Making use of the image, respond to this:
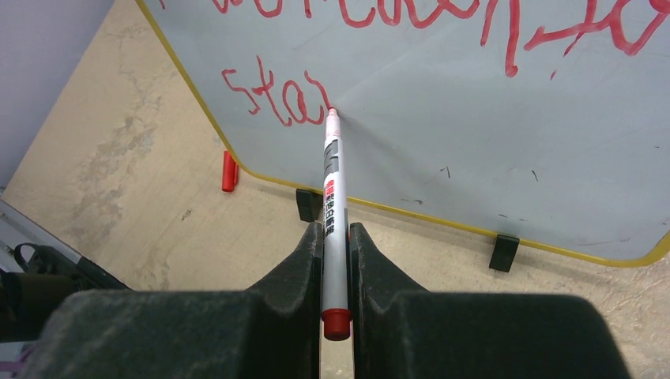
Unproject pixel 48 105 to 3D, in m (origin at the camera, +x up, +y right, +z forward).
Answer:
(0.135, -0.446, 0.516)

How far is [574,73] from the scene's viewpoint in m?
0.128

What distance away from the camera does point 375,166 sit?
22.4 centimetres

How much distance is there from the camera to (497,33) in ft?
0.424

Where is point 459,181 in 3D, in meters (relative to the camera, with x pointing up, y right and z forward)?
(0.008, 0.068, 0.199)

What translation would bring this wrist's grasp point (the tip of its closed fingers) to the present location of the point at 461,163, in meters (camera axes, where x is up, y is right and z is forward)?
(0.043, 0.067, 0.039)

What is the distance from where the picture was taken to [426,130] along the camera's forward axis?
0.595 ft

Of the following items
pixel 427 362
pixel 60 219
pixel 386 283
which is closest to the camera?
pixel 427 362

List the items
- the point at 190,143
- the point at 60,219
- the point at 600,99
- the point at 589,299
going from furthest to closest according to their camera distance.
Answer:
the point at 60,219
the point at 190,143
the point at 589,299
the point at 600,99

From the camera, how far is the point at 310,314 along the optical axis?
7.7 centimetres

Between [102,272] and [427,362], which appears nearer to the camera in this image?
[427,362]

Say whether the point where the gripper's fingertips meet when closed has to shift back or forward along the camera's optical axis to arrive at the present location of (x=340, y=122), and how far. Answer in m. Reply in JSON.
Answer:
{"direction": "forward", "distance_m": 0.041}

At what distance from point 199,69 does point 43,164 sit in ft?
1.334

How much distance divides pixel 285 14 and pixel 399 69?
6.2cm

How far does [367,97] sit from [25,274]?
37.0cm

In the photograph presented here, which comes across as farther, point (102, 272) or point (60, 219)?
point (60, 219)

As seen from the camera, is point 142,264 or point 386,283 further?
point 142,264

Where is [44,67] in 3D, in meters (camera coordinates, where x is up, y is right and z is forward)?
(0.188, -0.440, 0.502)

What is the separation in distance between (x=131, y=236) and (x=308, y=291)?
36.6 centimetres

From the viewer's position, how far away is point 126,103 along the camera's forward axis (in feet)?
1.466

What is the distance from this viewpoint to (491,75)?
0.142m

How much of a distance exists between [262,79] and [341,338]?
16.3 centimetres

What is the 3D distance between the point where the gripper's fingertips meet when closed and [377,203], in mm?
114

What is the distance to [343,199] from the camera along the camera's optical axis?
14.9 centimetres

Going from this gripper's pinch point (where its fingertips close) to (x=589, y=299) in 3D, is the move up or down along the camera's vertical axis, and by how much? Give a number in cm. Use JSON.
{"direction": "down", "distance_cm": 4.0}

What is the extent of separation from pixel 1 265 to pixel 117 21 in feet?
1.231

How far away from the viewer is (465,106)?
15.9 cm
